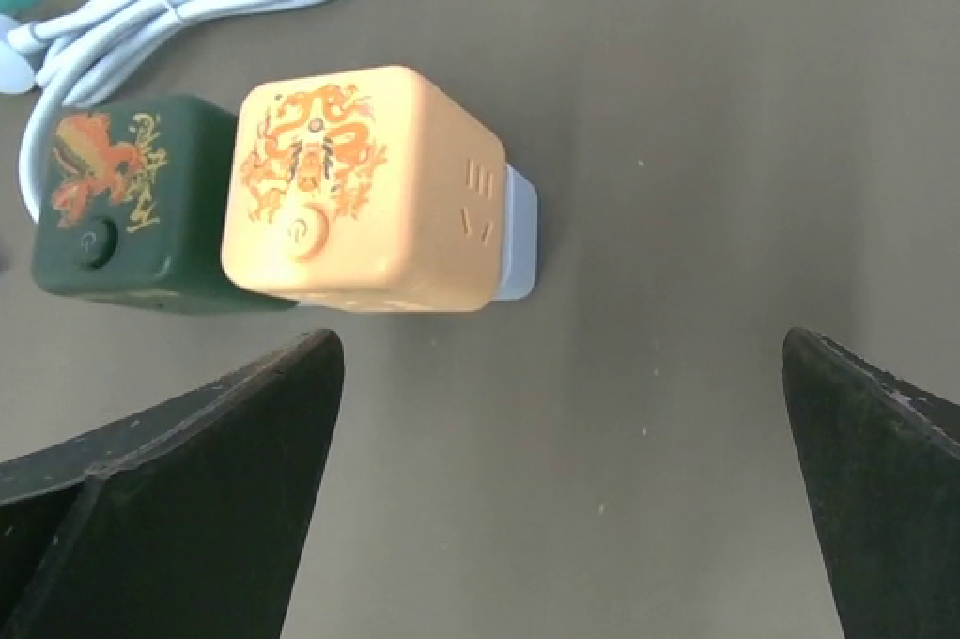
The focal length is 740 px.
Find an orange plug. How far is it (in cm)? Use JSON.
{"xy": [356, 194], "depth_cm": 18.0}
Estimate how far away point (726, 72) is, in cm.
24.8
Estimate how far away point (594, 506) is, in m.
0.232
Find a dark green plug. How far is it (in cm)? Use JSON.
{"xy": [121, 203], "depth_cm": 20.4}
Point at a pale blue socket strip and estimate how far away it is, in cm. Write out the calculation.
Position in the image: (517, 233)
Opposite edges: (514, 299), (525, 177)
Apparent span = sqrt((525 - 514)**2 + (299 - 177)**2) = 122 px
Physical span ~ 4.1 cm
Distance = focal length * physical span / apparent span = 740 * 4.1 / 122 = 24.9 cm
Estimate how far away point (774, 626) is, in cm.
20.9
